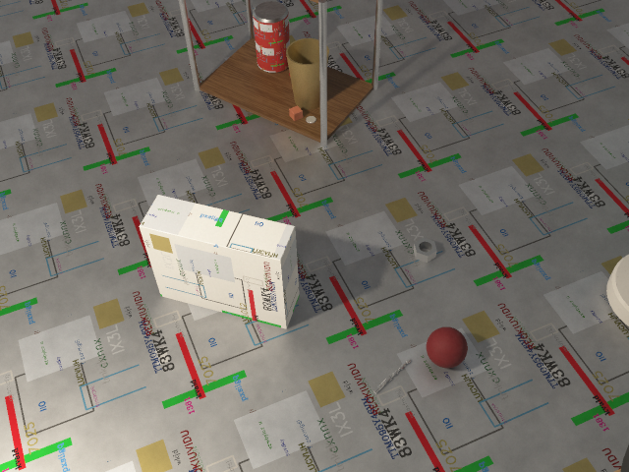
**Question:** Order the ball at (446, 347) and the cup at (305, 73) by distance to the camera: which is closest?
**Answer:** the ball

**Question:** Find which of the box at (223, 260) and the can at (271, 35) lies farther from the camera.
**Answer:** the can

**Question:** From the camera, how far is the surface at (228, 60)?
**Answer:** ~1.47 m

**Question:** Compute the depth of the surface at (400, 402) in camera coordinates.
**Answer:** ~1.01 m

